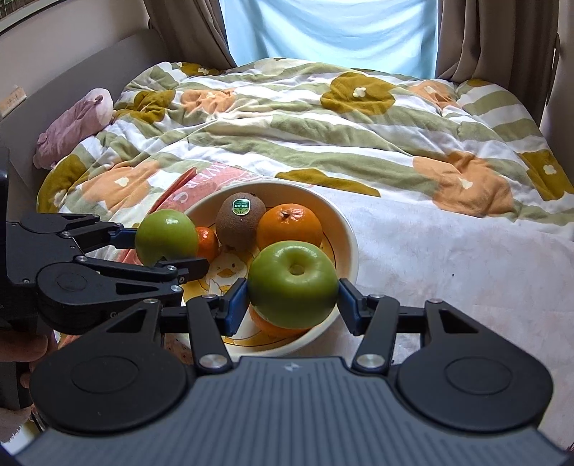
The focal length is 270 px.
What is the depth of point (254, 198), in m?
0.284
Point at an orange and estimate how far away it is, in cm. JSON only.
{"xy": [286, 222], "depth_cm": 23.7}
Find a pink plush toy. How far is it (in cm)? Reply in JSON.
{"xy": [90, 114], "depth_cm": 74.1}
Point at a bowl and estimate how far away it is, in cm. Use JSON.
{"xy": [339, 241], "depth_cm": 25.5}
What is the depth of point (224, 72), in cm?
128.6
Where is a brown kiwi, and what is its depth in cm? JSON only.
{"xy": [236, 225], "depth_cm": 26.2}
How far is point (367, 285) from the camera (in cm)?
24.6
